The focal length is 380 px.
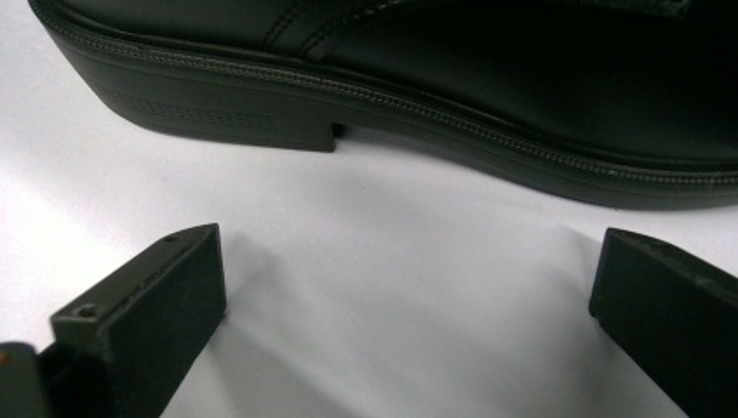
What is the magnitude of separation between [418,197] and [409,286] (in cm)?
3.3

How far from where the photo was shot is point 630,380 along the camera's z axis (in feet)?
0.377

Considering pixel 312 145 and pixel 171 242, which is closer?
pixel 171 242

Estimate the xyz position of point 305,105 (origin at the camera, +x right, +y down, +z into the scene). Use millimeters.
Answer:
(-19, -33, 118)

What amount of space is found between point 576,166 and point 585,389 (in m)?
0.069

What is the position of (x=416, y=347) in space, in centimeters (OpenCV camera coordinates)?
(1.6, 4.3, 11.8)

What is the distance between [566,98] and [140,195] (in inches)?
5.70

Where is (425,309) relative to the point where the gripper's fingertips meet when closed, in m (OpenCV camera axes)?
(0.010, 0.024, 0.011)

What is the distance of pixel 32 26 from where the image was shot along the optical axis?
0.556 ft

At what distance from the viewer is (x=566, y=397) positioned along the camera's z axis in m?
0.113

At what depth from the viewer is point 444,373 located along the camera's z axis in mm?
115

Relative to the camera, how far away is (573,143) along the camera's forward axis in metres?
0.121

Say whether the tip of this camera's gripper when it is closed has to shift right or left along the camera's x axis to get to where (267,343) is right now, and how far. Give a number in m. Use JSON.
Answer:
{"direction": "left", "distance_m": 0.040}

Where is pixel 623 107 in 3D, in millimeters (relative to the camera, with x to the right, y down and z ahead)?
(73, -29, 107)

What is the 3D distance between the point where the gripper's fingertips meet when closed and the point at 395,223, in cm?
2.2

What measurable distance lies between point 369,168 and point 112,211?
94 mm

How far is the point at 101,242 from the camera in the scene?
0.129 meters

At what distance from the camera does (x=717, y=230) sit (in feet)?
0.446

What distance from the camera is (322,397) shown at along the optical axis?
0.112m

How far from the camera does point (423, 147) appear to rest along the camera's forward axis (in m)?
0.147

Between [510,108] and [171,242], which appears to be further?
[510,108]

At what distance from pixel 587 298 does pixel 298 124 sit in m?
0.112

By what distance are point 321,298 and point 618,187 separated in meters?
0.105

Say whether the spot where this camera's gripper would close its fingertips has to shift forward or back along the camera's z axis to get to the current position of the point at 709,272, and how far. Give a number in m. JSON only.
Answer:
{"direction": "back", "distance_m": 0.042}
